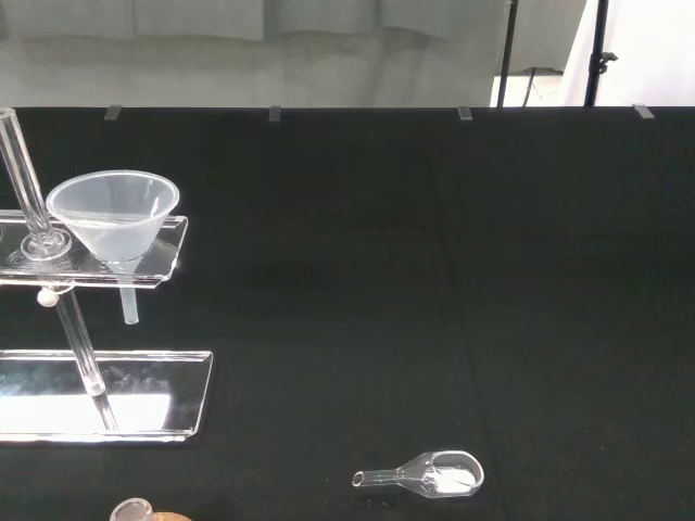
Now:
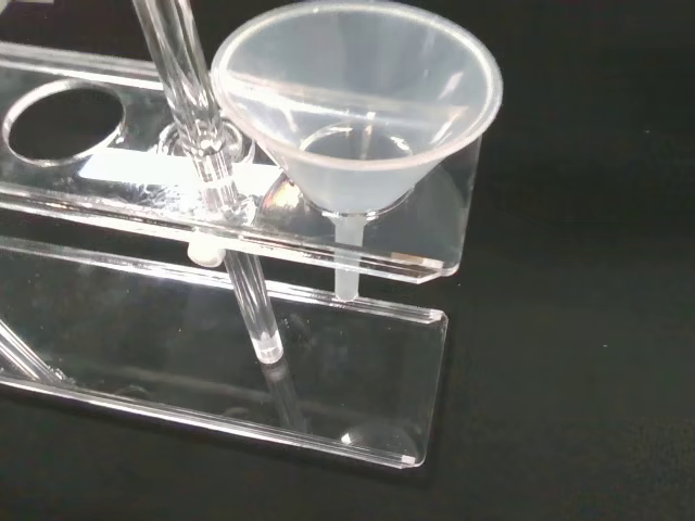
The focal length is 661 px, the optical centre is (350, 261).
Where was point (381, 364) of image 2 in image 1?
[170, 385]
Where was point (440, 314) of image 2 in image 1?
[208, 353]
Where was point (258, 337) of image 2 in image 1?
[86, 372]
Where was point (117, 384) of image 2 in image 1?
out of view
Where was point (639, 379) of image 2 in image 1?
[325, 370]
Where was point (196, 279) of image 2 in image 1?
[43, 356]
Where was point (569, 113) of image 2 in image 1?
[291, 237]
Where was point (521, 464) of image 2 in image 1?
[255, 423]
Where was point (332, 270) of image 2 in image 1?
[139, 340]
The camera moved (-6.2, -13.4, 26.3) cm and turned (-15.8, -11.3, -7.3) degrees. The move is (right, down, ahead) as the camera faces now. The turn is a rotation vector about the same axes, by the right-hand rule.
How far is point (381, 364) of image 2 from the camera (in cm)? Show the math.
In image 1: (170, 385)
Lens distortion: small
Without the rotation = (170, 385) rotated by (15.8, 11.3, 7.3) degrees = (304, 185)
Disparity in y = 185 - 364 = -179 px
Pixels from centre = 185 - 261 = -76 px
Depth = (focal length * move down - pixels from centre * move ahead) / disparity = (661 * (-13.4) - (-76) * 26.3) / (-179) = (-8857.4 - (-1998.8)) / (-179) = -6858.6 / (-179) = 38.3 cm
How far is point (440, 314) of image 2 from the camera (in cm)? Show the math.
In image 1: (208, 353)
Lens distortion: small
Without the rotation = (208, 353) rotated by (15.8, 11.3, 7.3) degrees = (342, 159)
Disparity in y = 159 - 314 = -155 px
Pixels from centre = 159 - 261 = -102 px
Depth = (focal length * move down - pixels from centre * move ahead) / disparity = (661 * (-13.4) - (-102) * 26.3) / (-155) = (-8857.4 - (-2682.6)) / (-155) = -6174.8 / (-155) = 39.8 cm
